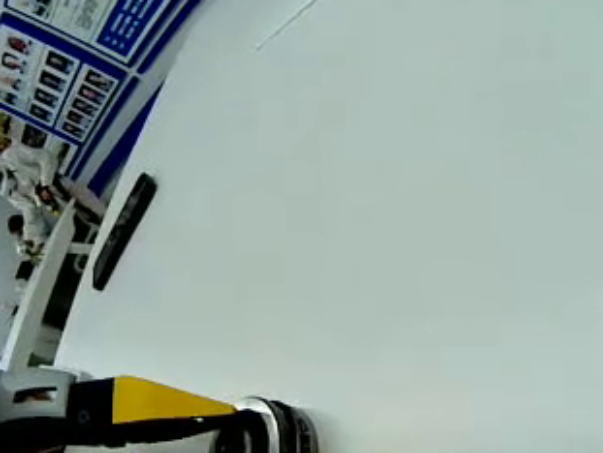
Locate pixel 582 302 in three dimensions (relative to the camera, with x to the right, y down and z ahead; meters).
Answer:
(0.075, 0.017, 0.088)

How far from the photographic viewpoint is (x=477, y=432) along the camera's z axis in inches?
3.65

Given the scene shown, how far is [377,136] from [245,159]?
5.16 inches

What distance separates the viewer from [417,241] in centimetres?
14.2

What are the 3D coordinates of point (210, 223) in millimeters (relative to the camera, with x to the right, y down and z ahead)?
(-65, -2, 290)

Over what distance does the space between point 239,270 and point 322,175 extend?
0.235 feet

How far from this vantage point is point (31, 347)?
150.6 centimetres

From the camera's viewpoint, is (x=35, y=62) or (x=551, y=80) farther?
(x=35, y=62)

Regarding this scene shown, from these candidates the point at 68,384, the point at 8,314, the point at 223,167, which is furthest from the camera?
the point at 8,314

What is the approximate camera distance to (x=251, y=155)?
291 mm

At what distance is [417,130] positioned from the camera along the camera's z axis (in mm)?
168

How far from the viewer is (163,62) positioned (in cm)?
245.6

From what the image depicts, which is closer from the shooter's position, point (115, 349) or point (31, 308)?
point (115, 349)

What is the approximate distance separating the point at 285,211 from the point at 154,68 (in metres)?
2.687

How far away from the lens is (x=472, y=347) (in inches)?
4.25

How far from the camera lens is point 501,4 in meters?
0.156

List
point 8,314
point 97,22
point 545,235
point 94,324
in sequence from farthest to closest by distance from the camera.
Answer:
point 8,314 → point 97,22 → point 94,324 → point 545,235

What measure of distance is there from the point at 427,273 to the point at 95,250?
0.620 meters

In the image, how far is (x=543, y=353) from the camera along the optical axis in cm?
9.0

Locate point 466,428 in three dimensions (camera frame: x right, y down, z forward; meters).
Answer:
(0.047, 0.053, 0.096)

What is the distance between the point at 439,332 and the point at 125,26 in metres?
2.691

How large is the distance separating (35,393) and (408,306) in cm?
15.3

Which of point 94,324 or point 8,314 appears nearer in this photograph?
point 94,324
